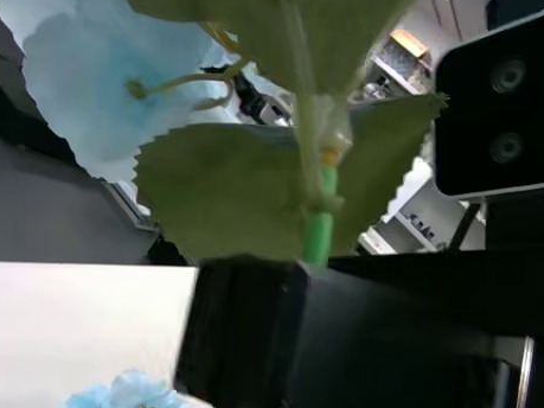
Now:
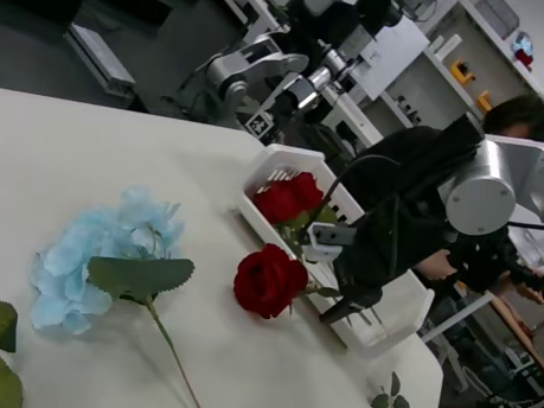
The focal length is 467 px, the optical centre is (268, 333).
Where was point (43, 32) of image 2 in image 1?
[83, 180]
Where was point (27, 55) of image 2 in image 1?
[67, 200]
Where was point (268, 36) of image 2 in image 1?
hidden
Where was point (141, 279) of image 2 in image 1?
out of view
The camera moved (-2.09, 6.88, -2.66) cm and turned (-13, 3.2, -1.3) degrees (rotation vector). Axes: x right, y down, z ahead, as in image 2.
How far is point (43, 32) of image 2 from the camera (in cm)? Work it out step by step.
Match in image 1: (83, 180)
Lens distortion: small
Corrected for the turn = (83, 180) rotated by (13, -3.2, 1.3) degrees = (34, 39)
Shift in x = 34 - 43 = -9 px, too small to triangulate
Depth by eye ≈ 226.5 cm
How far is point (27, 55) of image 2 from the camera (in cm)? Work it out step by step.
Match in image 1: (67, 200)
Lens distortion: small
Corrected for the turn = (67, 200) rotated by (13, -3.2, 1.3) degrees = (18, 64)
Shift in x = 18 - 27 = -9 px, too small to triangulate
Depth by eye ≈ 205.5 cm
